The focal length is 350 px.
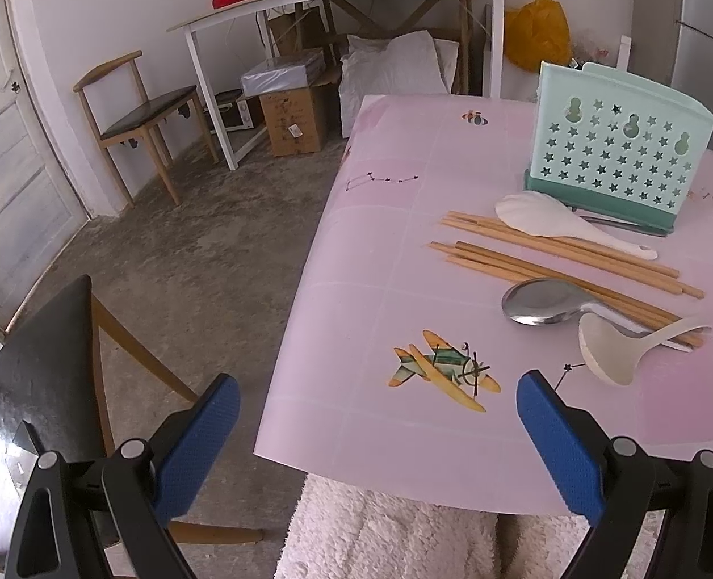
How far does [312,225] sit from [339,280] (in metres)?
0.845

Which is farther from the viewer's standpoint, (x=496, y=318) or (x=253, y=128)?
(x=253, y=128)

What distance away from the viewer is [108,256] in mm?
1186

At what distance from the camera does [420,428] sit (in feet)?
0.626

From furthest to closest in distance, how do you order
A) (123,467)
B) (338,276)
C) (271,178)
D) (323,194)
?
(271,178) > (323,194) > (338,276) > (123,467)

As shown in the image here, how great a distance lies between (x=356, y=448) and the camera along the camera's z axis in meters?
0.189

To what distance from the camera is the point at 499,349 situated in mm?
216

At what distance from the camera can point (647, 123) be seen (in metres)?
0.202

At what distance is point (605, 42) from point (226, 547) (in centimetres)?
271.7

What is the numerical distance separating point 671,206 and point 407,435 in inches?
13.87

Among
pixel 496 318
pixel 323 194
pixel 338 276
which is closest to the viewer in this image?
pixel 496 318

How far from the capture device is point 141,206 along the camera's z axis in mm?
1393

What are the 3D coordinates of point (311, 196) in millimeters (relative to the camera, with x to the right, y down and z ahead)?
(-162, -327, 1200)

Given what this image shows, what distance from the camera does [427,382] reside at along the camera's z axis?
0.209 meters

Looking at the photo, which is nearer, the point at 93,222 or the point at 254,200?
the point at 254,200

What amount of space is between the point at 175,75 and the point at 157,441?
6.804 ft

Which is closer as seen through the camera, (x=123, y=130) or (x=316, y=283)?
(x=316, y=283)

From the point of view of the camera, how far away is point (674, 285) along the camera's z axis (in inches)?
8.45

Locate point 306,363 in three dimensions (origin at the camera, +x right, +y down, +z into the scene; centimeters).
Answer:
(-3.4, 5.0, 23.3)

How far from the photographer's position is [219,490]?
23.51 inches

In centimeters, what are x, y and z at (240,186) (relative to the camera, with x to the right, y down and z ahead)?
(-47.5, -41.5, 132.5)

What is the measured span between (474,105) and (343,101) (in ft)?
3.309

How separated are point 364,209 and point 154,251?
111.0cm
